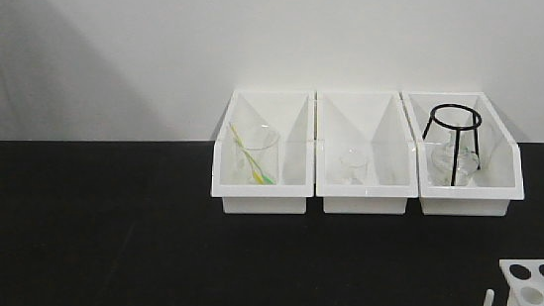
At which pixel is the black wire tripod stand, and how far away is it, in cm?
(452, 104), 91.1 cm
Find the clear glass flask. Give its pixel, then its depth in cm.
(442, 168), 84.4 cm
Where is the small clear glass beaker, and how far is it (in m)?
(353, 167), 0.873 m
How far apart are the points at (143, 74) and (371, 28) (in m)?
0.430
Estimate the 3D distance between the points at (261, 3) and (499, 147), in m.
0.470
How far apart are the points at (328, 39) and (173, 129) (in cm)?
35.4
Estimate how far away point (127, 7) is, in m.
0.861
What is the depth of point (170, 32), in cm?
87.2
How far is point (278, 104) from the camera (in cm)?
92.0
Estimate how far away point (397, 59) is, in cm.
89.1
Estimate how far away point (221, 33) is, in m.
0.873
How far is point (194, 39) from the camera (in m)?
0.877
